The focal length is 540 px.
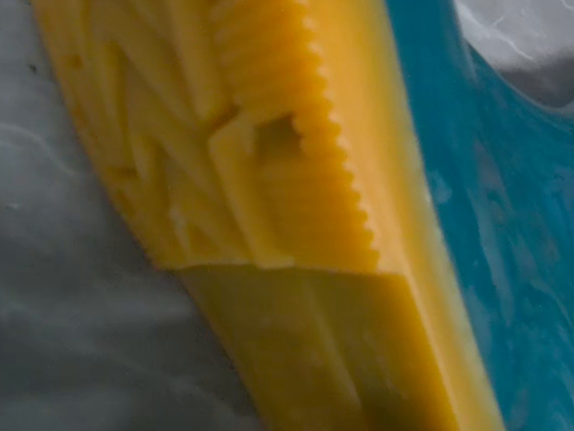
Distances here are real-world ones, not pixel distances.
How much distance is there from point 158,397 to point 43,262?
31 mm

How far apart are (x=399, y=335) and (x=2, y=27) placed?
91 mm

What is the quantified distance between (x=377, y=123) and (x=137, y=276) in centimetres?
6.9

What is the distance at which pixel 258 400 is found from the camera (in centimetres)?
11.2

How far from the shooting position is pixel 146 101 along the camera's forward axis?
0.088 m

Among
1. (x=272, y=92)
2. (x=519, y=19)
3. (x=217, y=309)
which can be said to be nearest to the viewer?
(x=272, y=92)

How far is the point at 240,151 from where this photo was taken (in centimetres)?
7.0

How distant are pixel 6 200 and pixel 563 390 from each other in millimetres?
104

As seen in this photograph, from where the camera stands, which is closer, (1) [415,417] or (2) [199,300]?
(1) [415,417]

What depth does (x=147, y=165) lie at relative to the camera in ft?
0.301

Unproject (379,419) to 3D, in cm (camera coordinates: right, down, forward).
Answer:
(1.4, 2.8, 7.9)

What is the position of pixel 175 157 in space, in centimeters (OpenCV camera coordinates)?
(-1.5, -0.8, 8.5)

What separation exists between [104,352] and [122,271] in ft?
0.046

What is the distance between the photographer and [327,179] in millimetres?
62

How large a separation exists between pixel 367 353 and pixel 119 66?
2.15 inches

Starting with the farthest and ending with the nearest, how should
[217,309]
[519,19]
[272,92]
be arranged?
[519,19] → [217,309] → [272,92]

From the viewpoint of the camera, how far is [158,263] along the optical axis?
4.16 inches

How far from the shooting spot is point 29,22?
0.115m

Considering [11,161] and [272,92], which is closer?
[272,92]

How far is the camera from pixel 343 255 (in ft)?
0.216

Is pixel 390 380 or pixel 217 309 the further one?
pixel 217 309

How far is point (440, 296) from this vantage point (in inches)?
2.60

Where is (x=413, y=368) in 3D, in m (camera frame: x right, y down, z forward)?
(0.017, 0.019, 0.069)
